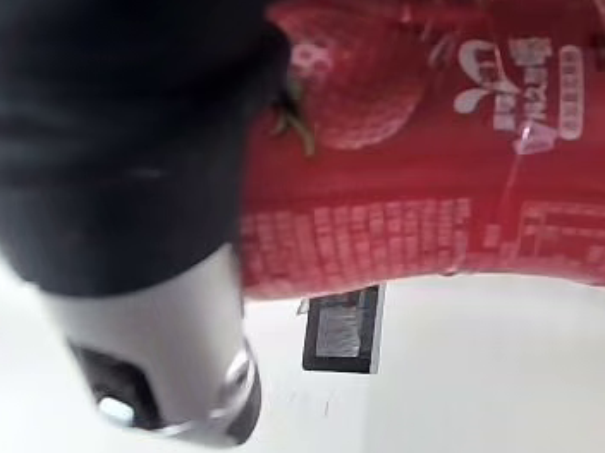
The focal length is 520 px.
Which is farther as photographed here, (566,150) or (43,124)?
(566,150)

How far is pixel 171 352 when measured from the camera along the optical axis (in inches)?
3.06

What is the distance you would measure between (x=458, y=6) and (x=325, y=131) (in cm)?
3.3

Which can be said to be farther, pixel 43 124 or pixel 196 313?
pixel 196 313

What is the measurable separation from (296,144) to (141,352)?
3.6 cm

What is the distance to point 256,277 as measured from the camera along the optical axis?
0.09 meters

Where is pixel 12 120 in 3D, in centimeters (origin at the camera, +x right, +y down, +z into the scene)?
(-2.9, -1.1, 5.5)

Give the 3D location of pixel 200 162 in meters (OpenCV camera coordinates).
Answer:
(-0.012, -0.008, 0.062)

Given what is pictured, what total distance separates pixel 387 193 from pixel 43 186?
0.156ft

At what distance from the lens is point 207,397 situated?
85 millimetres

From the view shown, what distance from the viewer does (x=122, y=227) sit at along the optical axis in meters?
0.06

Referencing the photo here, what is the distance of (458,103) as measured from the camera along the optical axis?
3.09 inches

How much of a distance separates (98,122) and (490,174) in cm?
5.8

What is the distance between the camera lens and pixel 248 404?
0.302ft

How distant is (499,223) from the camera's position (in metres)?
0.09

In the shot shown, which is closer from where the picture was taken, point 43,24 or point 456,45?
point 43,24

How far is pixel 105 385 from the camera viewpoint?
0.08 meters

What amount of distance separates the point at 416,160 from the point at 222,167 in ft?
0.10

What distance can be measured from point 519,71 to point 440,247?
3.2cm

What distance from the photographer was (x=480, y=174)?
0.266 feet

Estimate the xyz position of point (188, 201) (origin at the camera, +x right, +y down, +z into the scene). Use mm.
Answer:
(-14, -3, 64)
